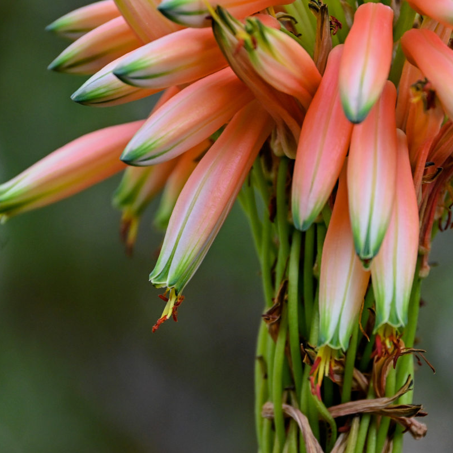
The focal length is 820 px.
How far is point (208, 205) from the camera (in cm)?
13.3
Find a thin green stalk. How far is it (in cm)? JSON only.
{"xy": [294, 308], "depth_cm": 14.3}
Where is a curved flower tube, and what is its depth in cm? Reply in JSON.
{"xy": [398, 248], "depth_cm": 12.2}
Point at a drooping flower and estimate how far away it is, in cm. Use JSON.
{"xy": [209, 199], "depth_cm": 13.3}
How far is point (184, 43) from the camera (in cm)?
12.8
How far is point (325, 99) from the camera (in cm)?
12.7
